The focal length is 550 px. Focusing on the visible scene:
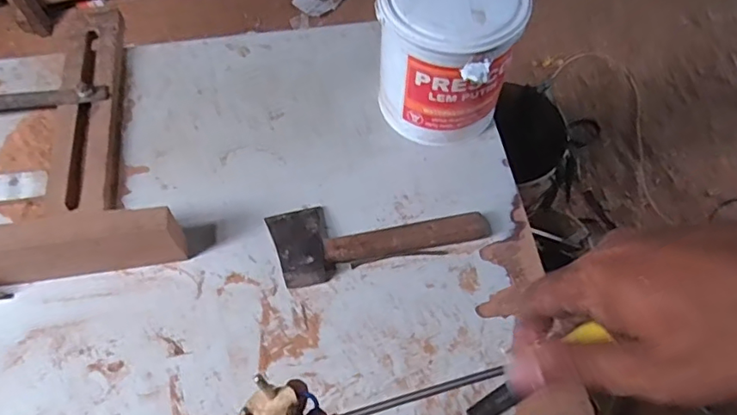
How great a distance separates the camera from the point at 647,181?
1557mm

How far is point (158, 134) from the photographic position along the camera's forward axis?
785 millimetres

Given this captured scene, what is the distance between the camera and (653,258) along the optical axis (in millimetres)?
227

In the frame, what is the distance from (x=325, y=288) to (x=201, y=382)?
0.18m

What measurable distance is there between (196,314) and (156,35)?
1.72 meters

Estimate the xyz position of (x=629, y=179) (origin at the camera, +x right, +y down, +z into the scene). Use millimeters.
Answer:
(760, -80, 1562)

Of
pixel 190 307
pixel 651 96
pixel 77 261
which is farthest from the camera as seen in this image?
pixel 651 96

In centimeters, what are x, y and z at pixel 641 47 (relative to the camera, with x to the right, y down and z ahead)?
(93.2, -54.3, 184.1)

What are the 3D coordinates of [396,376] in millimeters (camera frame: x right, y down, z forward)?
(34, 196, 628)

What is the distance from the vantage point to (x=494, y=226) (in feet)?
2.38

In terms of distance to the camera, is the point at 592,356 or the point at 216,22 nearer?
the point at 592,356

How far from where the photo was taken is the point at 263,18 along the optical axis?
2.06 meters

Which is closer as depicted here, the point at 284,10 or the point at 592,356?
the point at 592,356

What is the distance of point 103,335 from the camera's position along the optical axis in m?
0.64

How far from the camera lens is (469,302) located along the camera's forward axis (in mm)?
676

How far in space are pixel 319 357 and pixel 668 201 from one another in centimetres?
128.5

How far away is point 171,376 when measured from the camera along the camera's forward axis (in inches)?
24.66

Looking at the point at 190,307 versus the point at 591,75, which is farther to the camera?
the point at 591,75

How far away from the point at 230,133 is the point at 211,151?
0.04 meters

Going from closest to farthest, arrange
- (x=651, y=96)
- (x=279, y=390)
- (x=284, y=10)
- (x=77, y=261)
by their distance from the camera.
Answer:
1. (x=279, y=390)
2. (x=77, y=261)
3. (x=651, y=96)
4. (x=284, y=10)

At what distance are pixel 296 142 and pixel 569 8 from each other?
5.342ft

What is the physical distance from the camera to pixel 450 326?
66.0 centimetres

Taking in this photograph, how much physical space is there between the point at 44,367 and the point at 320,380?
0.31 metres
